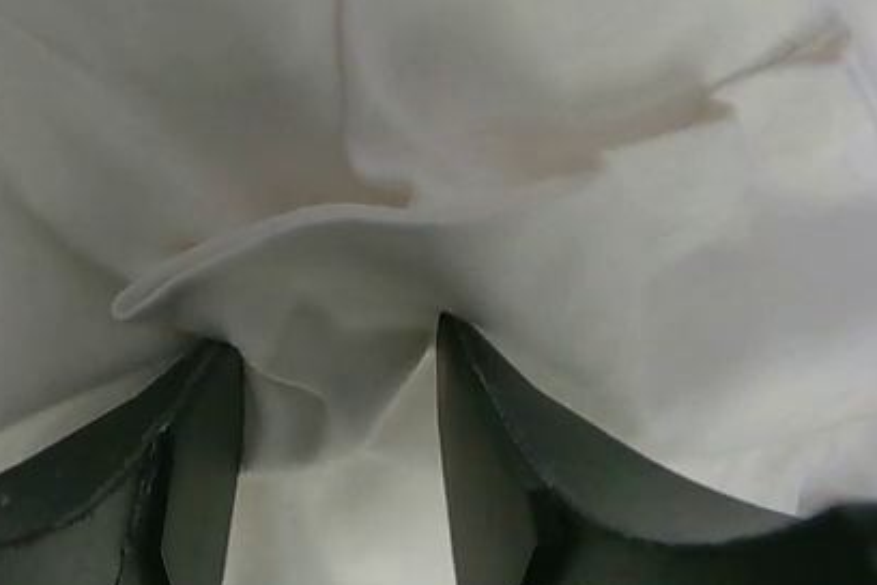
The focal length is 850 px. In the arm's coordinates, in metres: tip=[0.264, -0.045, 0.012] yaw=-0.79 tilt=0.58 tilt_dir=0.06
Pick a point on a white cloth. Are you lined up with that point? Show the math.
White cloth: pixel (80, 48)
Going straight down, the gripper lands at: (327, 337)
Error right in the image ≈ -0.035 m
Error up in the image ≈ 0.054 m
Image right, in the arm's axes = (cos(yaw), sin(yaw)) = (cos(-0.79), sin(-0.79)) = (0.704, -0.710)
Image up, in the arm's axes = (-sin(yaw), cos(yaw)) = (0.710, 0.704)
Move = error right · image right + error up · image up = -0.035 · (0.704, -0.710) + 0.054 · (0.710, 0.704) = (0.014, 0.063) m
Goal = tip + move = (0.264, -0.045) + (0.014, 0.063) = (0.278, 0.018) m
Distance to move = √(0.014² + 0.063²) = 0.065 m
Lined up (within 0.02 m)? 0.065 ≥ 0.02, so no
